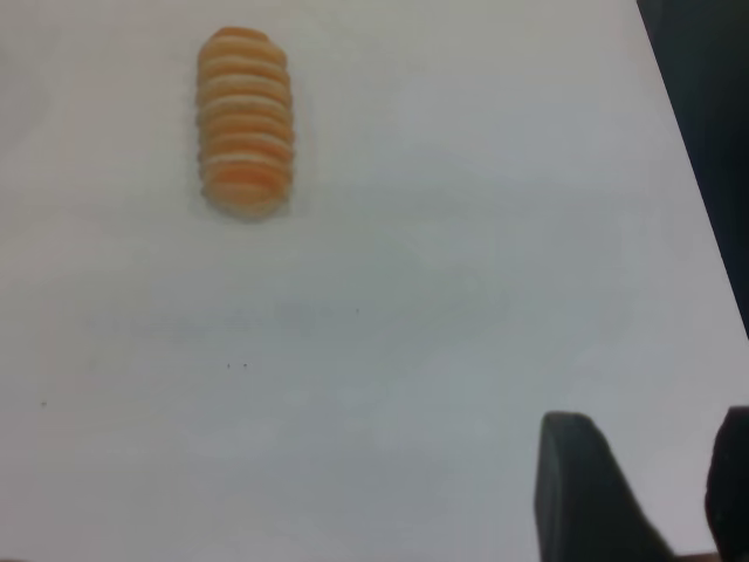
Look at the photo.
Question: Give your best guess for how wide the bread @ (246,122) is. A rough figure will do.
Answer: Just about 6 cm.

